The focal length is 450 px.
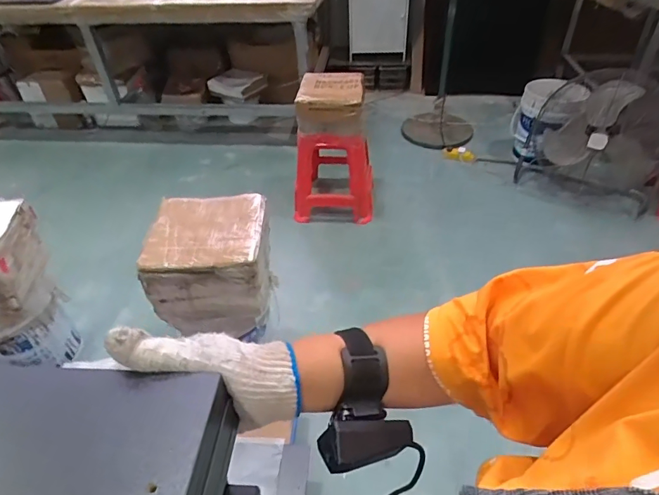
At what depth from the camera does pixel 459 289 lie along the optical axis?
224.9 cm

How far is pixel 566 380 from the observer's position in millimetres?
272

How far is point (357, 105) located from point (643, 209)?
1538 mm

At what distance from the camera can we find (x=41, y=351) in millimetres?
1528

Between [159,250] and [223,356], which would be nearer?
[223,356]

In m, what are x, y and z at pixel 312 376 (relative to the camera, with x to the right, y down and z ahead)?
(-0.013, 0.097, 0.338)

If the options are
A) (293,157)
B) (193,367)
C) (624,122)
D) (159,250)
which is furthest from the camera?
(293,157)

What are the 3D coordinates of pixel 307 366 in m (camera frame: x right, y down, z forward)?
(-0.016, 0.089, 0.337)

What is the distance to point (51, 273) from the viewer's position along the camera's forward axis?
5.953ft

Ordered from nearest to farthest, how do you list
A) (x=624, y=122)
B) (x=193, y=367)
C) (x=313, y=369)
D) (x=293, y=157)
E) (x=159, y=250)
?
(x=193, y=367) → (x=313, y=369) → (x=159, y=250) → (x=624, y=122) → (x=293, y=157)

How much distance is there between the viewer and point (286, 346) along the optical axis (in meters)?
0.335

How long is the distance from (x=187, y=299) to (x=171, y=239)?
0.171 metres

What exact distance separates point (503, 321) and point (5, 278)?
1.434 meters

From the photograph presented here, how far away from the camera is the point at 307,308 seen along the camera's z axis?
201.6 centimetres

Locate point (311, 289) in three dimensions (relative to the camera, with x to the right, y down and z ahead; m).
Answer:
(-0.083, 0.193, 2.048)

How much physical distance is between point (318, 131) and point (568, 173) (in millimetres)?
1391

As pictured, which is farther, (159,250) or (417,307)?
(417,307)

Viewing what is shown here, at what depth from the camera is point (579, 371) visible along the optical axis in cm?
26.4

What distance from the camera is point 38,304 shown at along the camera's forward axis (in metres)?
1.478

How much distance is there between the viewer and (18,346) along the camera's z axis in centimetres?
144.7

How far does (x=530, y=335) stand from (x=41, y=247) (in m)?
1.613

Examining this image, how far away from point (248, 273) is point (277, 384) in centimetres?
85.7

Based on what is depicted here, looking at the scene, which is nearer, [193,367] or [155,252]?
[193,367]
